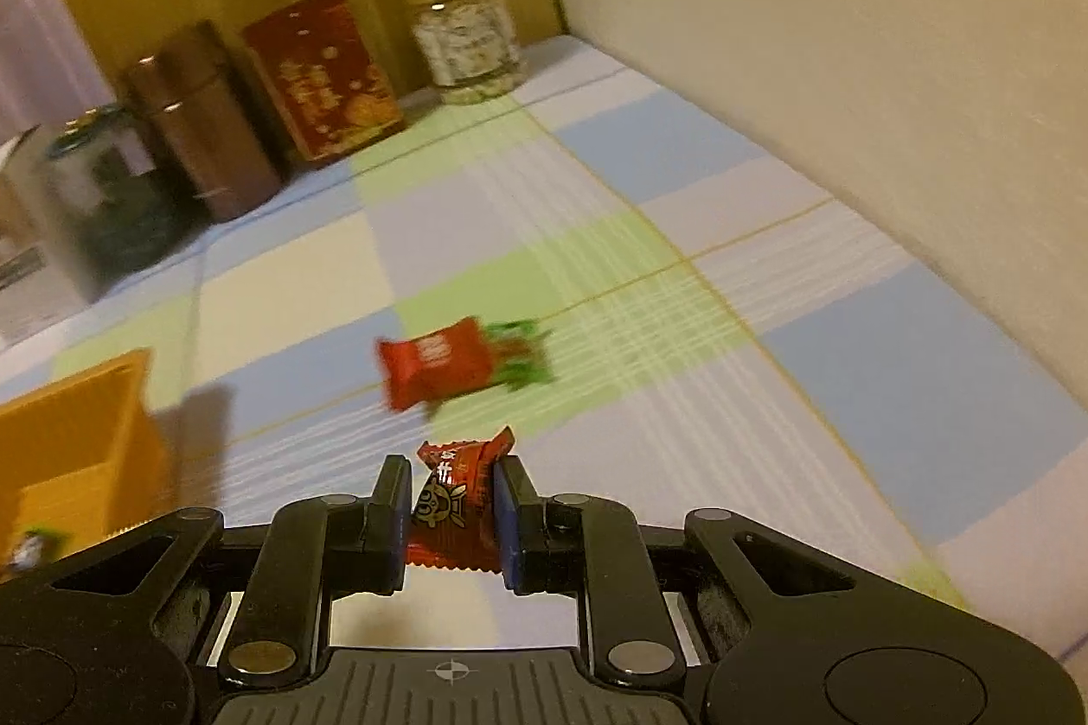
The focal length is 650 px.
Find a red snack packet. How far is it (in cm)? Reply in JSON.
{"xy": [454, 519], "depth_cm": 13.1}
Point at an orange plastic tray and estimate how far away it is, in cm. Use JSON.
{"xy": [74, 461], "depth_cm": 41.5}
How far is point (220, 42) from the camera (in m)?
0.562
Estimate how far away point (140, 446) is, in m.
0.350
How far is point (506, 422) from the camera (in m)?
0.331
